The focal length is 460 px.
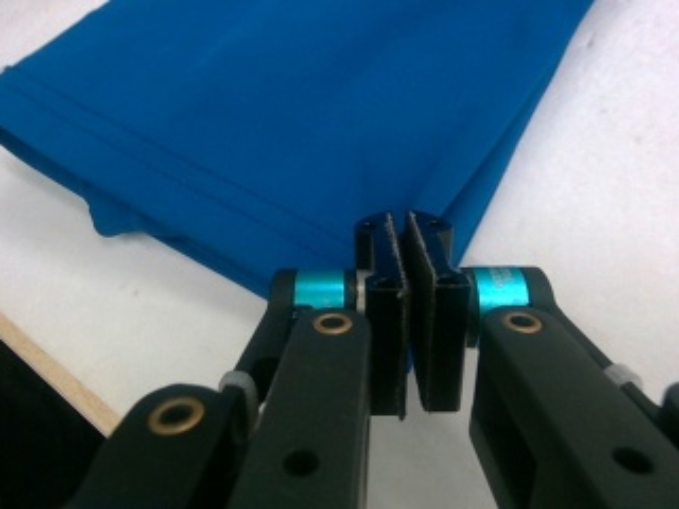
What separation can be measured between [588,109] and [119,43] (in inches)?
6.53

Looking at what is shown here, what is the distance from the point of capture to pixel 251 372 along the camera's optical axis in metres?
0.071

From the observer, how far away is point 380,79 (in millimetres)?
144

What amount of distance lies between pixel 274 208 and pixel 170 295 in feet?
0.143

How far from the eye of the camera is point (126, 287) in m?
0.143

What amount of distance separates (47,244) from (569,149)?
16.9 centimetres

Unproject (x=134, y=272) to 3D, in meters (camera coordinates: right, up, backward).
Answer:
(-0.064, -0.006, -0.145)

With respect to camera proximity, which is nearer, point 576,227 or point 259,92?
point 576,227

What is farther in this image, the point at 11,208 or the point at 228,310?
the point at 11,208

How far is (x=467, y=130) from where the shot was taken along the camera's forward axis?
0.125m

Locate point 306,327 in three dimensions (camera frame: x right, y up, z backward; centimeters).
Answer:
(-0.5, -1.1, -7.2)

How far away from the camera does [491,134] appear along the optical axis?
0.415 feet

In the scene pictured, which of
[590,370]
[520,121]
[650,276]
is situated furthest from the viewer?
[520,121]

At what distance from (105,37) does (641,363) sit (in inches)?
8.09

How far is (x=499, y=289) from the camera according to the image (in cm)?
8.0

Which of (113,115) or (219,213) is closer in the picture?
(219,213)

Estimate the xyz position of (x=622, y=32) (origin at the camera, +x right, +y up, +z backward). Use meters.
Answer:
(0.091, 0.072, -0.145)

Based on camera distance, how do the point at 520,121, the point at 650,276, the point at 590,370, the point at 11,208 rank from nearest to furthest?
the point at 590,370, the point at 650,276, the point at 520,121, the point at 11,208

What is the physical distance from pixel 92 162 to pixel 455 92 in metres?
0.113

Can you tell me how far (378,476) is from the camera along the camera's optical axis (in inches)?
4.15

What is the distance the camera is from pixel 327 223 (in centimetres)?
11.8

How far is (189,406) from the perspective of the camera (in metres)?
0.060

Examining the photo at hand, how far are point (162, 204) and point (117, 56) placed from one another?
76 millimetres
